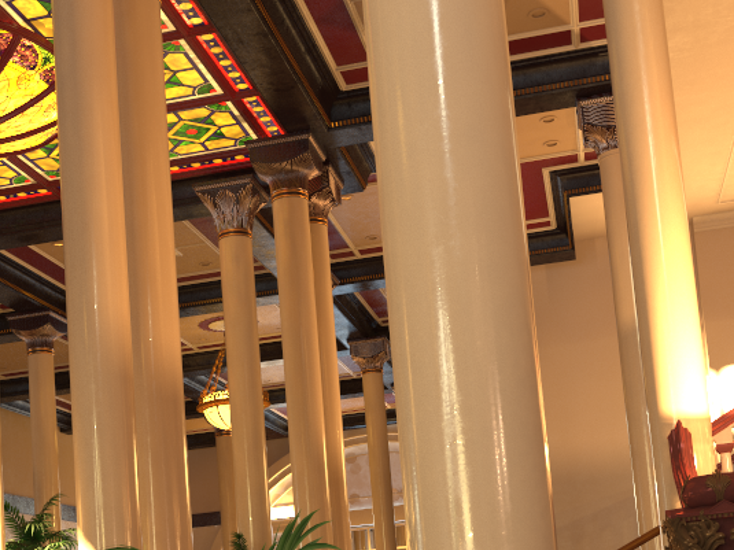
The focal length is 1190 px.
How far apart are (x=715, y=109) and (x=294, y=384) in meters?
5.60

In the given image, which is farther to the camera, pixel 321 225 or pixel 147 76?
pixel 321 225

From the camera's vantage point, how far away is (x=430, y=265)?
9.12 feet

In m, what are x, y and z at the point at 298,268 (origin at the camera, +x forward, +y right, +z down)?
(11.69, -0.66, -0.05)

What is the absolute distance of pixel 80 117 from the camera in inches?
277

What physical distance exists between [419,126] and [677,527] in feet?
8.62

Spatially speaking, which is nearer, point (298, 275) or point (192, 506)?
point (298, 275)

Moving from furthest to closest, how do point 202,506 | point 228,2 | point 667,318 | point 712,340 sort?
point 202,506 → point 712,340 → point 228,2 → point 667,318

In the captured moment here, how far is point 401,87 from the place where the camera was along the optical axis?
2.93 meters

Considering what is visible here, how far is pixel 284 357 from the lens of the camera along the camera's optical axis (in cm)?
1153

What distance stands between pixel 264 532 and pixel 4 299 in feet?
20.0

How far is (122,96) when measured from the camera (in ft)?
26.2

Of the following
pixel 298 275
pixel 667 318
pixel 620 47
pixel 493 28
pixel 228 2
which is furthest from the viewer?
pixel 298 275

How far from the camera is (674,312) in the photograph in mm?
6876

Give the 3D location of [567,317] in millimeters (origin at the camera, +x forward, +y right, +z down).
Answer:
(17063, 2860, 613)

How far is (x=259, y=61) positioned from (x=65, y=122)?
11.9 ft

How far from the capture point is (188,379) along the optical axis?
2199cm

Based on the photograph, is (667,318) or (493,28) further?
(667,318)

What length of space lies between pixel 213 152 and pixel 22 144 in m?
2.18

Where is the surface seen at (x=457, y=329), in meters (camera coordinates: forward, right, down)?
(2.72, 0.21, 0.13)

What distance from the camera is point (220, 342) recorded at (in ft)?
67.2

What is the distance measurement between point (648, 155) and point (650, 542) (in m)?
4.76

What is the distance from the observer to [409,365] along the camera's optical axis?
2763mm
